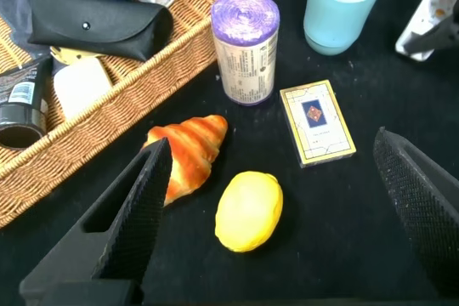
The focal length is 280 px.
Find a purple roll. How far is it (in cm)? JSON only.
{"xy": [245, 18], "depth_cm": 24.5}
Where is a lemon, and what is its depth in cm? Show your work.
Pixel: (249, 212)
Edges: (239, 251), (258, 172)
Span in pixels = √((258 − 239)² + (251 − 172)²) = 81 px
Real span ≈ 7.5 cm
Distance from the camera = focal length × real span / span in pixels = 280 × 7.5 / 81 = 25.9 cm
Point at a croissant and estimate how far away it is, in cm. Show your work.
Pixel: (196, 136)
Edges: (180, 124), (203, 183)
Span in pixels = √((203 − 180)² + (183 − 124)²) = 63 px
Real span ≈ 6.9 cm
Distance from the camera = focal length × real span / span in pixels = 280 × 6.9 / 63 = 30.7 cm
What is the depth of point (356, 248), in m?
0.281
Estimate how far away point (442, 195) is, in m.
0.082
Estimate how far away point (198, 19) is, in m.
0.391
